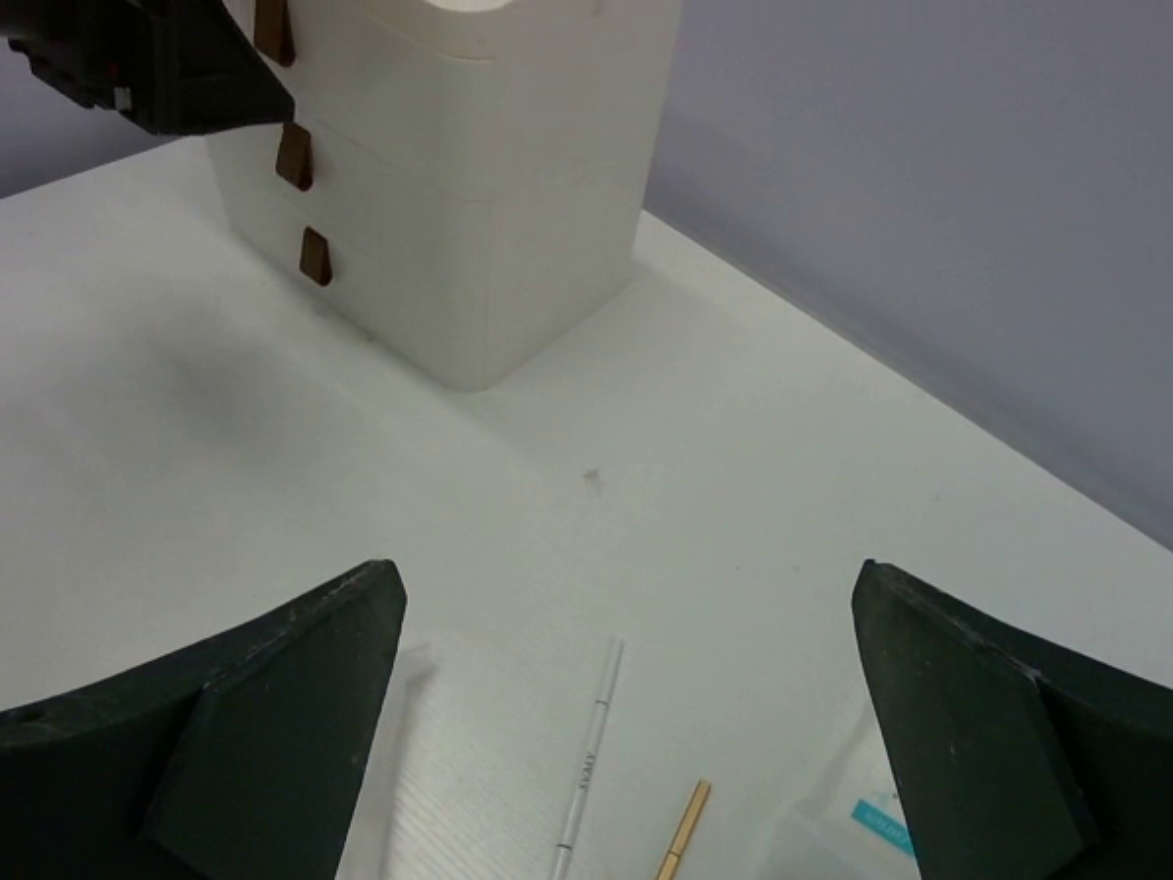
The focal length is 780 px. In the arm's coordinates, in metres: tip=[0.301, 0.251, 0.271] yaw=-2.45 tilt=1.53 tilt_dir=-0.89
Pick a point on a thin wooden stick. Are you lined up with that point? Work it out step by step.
Thin wooden stick: at (670, 867)
Where the gripper would land if lowered vertically: (533, 873)
Offset right in the image ≈ 0.065 m
Offset up in the image ≈ 0.005 m
Image right, in the arm's axes = (cos(yaw), sin(yaw)) = (cos(-2.45), sin(-2.45)) = (-0.770, -0.638)
Image up, in the arm's axes = (-sin(yaw), cos(yaw)) = (0.638, -0.770)
Move = offset right * image right + offset up * image up = 0.065 * (-0.770, -0.638) + 0.005 * (0.638, -0.770) = (-0.047, -0.045) m
Goal = tip + move = (0.301, 0.251) + (-0.047, -0.045) = (0.254, 0.206) m
Length of the move = sqrt((-0.047)^2 + (-0.045)^2) = 0.065 m
Lined up (within 0.02 m)? 0.065 >= 0.02, so no
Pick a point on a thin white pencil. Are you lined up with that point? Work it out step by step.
Thin white pencil: at (583, 786)
Where the gripper would land if lowered vertically: (533, 873)
Offset right in the image ≈ 0.022 m
Offset up in the image ≈ 0.040 m
Image right, in the arm's axes = (cos(yaw), sin(yaw)) = (cos(-2.45), sin(-2.45)) = (-0.770, -0.638)
Image up, in the arm's axes = (-sin(yaw), cos(yaw)) = (0.638, -0.770)
Move = offset right * image right + offset up * image up = 0.022 * (-0.770, -0.638) + 0.040 * (0.638, -0.770) = (0.009, -0.045) m
Goal = tip + move = (0.301, 0.251) + (0.009, -0.045) = (0.310, 0.206) m
Length of the move = sqrt(0.009^2 + (-0.045)^2) = 0.046 m
Lined up (within 0.02 m)? 0.046 >= 0.02, so no
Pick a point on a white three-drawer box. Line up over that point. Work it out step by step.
White three-drawer box: at (473, 178)
Where the gripper would land if lowered vertically: (533, 873)
Offset right in the image ≈ -0.064 m
Offset up in the image ≈ 0.289 m
Image right, in the arm's axes = (cos(yaw), sin(yaw)) = (cos(-2.45), sin(-2.45)) = (-0.770, -0.638)
Image up, in the arm's axes = (-sin(yaw), cos(yaw)) = (0.638, -0.770)
Move = offset right * image right + offset up * image up = -0.064 * (-0.770, -0.638) + 0.289 * (0.638, -0.770) = (0.234, -0.182) m
Goal = tip + move = (0.301, 0.251) + (0.234, -0.182) = (0.535, 0.069) m
Length of the move = sqrt(0.234^2 + (-0.182)^2) = 0.296 m
Already lined up (within 0.02 m)? 0.296 >= 0.02, so no
